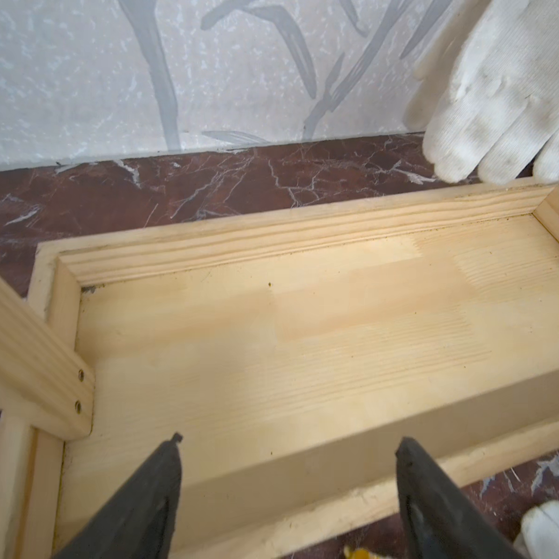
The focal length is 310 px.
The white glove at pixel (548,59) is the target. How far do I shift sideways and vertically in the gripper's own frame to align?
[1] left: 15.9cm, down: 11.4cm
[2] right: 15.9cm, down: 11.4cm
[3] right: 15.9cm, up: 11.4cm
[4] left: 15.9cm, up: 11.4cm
[3]
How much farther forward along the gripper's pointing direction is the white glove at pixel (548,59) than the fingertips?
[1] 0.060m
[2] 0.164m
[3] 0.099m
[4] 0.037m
[2]
